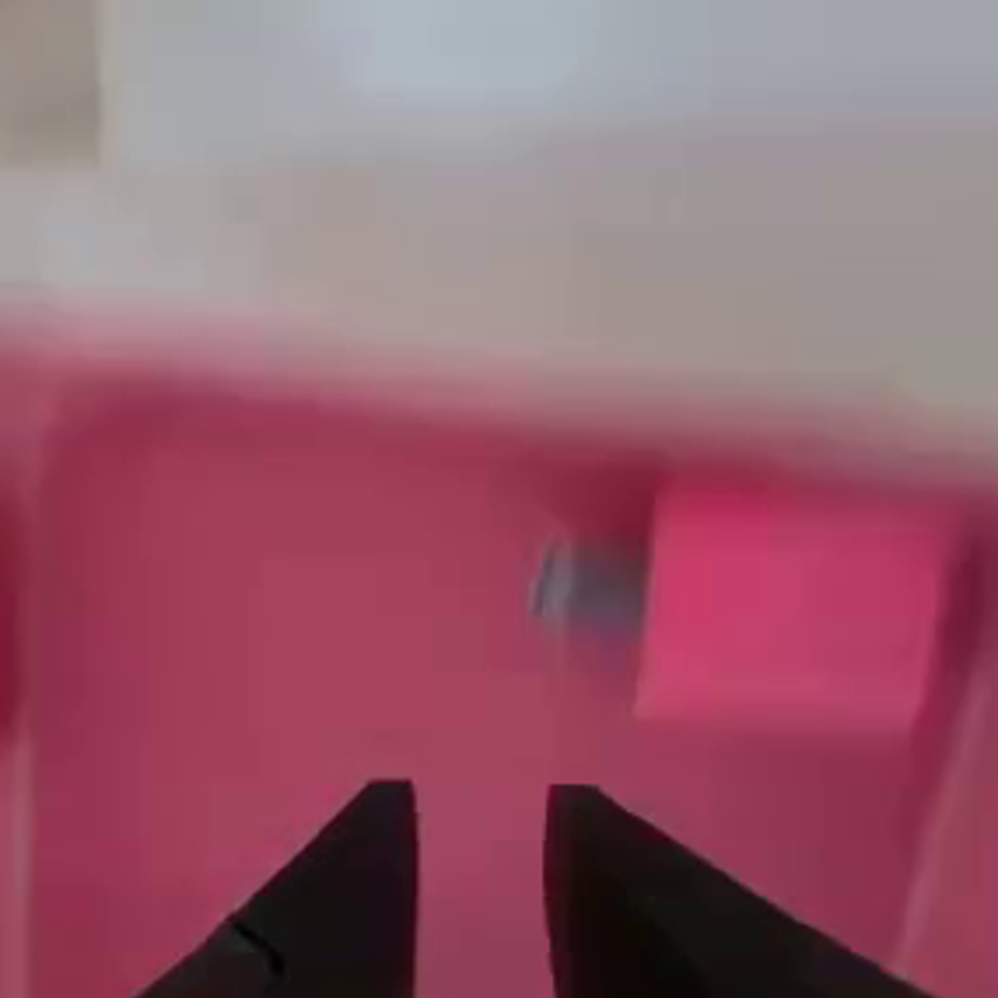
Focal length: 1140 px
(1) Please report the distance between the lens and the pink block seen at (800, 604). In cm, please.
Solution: It's 15.3 centimetres away.
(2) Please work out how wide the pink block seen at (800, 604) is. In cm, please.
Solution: Probably around 3.9 centimetres.
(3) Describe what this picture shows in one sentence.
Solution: A blurry close-up shows two black gripper fingers pointing into a pink tray-like container, with a bright pink block and a small greyish object beside it near the far edge.
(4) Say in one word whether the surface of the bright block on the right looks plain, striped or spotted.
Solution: Plain
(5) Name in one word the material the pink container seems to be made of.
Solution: Plastic
